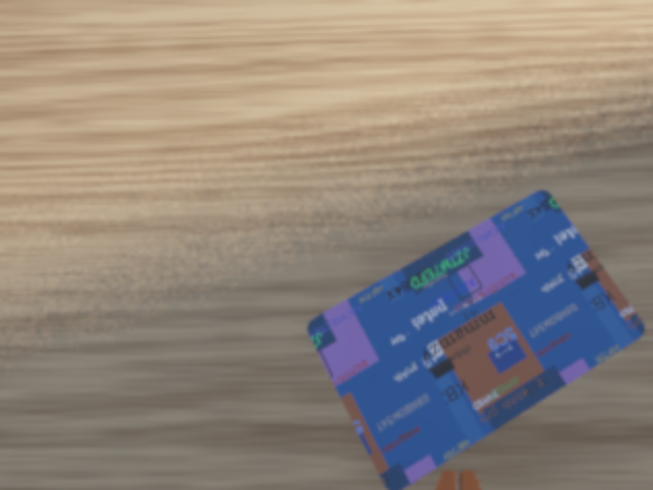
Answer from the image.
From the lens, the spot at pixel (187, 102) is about 25.5cm away.
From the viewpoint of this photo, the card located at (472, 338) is 20.8cm away.
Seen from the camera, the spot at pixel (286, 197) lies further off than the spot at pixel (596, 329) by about 3.4cm.
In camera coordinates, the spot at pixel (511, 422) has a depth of 20.0cm.
